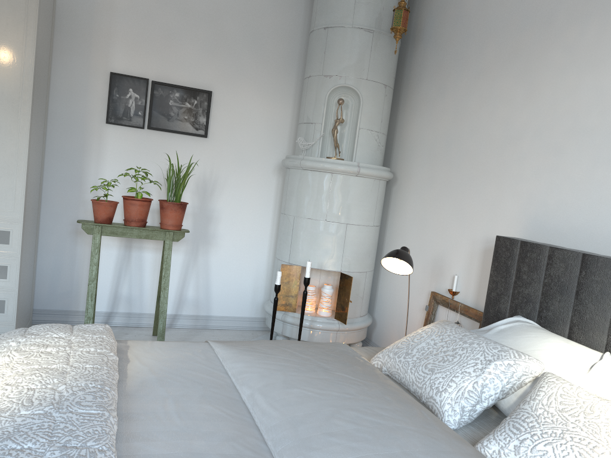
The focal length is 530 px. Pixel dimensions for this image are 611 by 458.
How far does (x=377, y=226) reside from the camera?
3601 millimetres

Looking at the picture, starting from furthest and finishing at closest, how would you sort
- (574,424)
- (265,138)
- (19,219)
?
(265,138)
(19,219)
(574,424)

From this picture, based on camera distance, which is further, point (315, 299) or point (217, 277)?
point (217, 277)

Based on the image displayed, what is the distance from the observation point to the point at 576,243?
7.35ft

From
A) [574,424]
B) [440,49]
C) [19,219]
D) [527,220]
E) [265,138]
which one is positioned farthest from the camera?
[265,138]

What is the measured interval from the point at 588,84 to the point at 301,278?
6.91 ft

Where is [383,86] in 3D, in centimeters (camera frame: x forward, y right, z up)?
(346, 51, 99)

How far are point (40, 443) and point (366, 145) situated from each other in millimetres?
2780

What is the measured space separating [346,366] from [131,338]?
224 cm

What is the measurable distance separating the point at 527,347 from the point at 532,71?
1424 millimetres

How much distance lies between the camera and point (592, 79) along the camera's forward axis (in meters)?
2.23

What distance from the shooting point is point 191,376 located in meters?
1.61

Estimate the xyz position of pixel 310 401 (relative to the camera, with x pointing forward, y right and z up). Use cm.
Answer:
(138, 1, -43)

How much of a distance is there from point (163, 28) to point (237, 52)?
53 centimetres

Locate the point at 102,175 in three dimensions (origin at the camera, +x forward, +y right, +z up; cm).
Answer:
(364, -139, 44)

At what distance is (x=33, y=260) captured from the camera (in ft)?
11.1

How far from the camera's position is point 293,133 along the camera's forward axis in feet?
13.2

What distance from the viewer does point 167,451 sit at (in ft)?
3.76

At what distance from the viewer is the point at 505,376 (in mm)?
1572

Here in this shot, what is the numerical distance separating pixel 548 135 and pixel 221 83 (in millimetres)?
2288

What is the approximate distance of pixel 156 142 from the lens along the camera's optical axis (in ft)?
12.2

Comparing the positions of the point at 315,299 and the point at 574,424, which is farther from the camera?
the point at 315,299

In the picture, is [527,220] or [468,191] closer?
[527,220]
